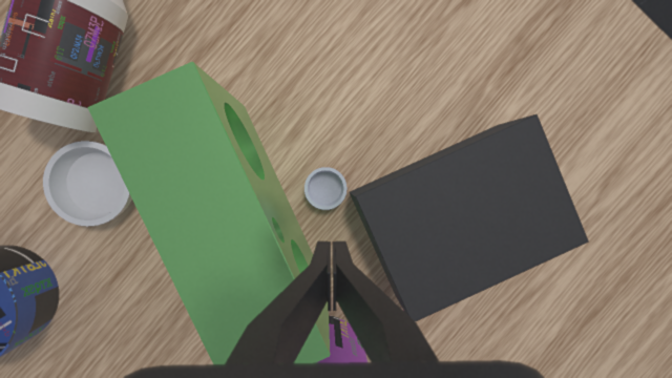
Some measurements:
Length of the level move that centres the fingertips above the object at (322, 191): 0.024 m
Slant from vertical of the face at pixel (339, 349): 0 deg
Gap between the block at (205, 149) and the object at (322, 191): 0.015 m
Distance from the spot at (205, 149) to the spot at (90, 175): 0.155 m
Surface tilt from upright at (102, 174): 90 deg
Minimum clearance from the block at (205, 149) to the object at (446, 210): 0.046 m
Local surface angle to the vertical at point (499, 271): 90 deg
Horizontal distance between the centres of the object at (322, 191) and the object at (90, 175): 0.170 m
